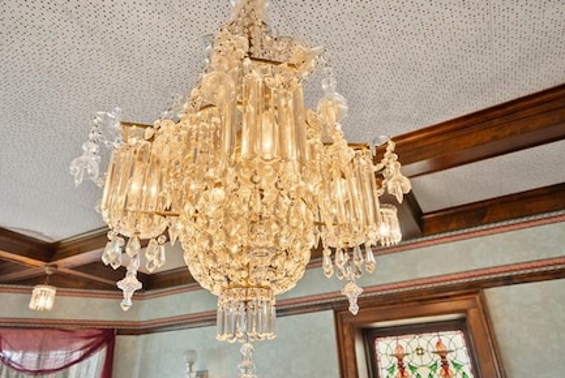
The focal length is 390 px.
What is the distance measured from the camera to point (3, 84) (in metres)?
1.54

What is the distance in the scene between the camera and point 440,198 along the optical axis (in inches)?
107

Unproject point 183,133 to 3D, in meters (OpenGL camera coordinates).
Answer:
(-0.31, 0.17, -1.21)

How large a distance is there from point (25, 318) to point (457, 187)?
3.99 m

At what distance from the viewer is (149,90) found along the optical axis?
161 centimetres

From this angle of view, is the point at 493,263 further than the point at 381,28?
Yes

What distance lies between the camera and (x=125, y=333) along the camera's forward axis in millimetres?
4016

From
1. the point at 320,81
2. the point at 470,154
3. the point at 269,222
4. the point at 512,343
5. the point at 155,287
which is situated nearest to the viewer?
the point at 269,222

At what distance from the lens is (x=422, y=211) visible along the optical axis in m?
2.94

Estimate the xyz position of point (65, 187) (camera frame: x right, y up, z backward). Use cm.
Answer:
(-128, 1, -227)

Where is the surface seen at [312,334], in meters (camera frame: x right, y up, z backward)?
(0.24, -1.17, -3.07)

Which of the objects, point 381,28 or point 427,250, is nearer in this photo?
point 381,28

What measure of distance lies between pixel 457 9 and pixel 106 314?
4084 mm

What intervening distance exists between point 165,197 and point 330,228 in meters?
0.55

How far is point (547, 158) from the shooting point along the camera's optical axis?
2268 mm

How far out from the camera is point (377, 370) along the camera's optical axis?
296cm

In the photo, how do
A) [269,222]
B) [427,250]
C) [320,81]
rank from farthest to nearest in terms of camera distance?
[427,250] > [320,81] > [269,222]

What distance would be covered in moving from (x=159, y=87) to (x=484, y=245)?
2366 millimetres

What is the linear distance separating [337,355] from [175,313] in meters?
1.81

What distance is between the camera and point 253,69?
103 cm

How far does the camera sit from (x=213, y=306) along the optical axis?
3620mm

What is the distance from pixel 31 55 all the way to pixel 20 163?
877 millimetres

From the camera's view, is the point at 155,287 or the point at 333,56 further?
the point at 155,287
